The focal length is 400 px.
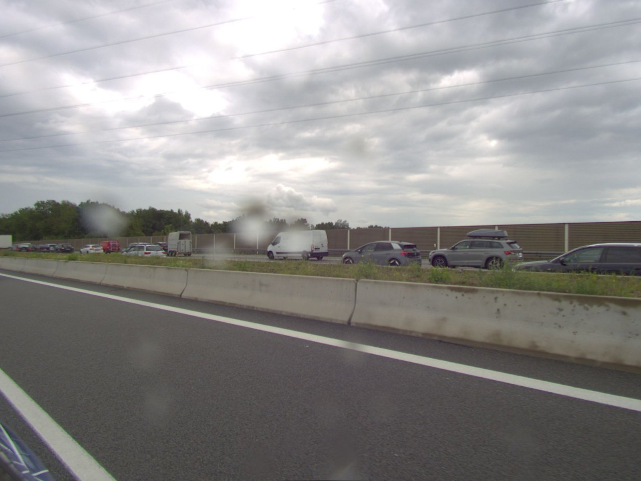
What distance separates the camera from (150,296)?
39.2 feet

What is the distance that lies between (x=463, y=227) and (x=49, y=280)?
29.6 m

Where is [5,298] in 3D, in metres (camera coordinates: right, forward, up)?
(-9.31, 11.90, -1.66)

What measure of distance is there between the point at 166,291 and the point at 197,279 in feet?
4.92

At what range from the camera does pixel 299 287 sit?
828 cm

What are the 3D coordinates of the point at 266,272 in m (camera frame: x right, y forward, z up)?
(-1.46, 10.85, -0.84)

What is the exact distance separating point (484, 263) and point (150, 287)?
14861mm

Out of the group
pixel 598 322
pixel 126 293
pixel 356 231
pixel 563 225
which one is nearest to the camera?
pixel 598 322

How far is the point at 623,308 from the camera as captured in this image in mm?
4691

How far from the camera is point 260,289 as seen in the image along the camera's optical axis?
9.09 m

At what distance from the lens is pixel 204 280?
10.7m

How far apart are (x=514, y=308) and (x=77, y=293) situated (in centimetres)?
1284

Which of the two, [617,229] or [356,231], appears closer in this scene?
[617,229]

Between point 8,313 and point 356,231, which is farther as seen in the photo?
point 356,231

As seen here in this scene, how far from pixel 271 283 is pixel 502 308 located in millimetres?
4902

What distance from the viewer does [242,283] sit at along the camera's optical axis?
955cm

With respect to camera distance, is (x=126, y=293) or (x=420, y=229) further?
(x=420, y=229)

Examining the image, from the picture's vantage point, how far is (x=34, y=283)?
669 inches

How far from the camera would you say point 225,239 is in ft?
187

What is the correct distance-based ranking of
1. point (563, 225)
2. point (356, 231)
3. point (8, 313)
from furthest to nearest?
point (356, 231) → point (563, 225) → point (8, 313)

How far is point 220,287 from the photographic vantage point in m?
10.2

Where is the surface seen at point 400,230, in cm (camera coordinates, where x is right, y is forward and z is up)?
(771, 3826, 92)

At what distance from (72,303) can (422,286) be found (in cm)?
933
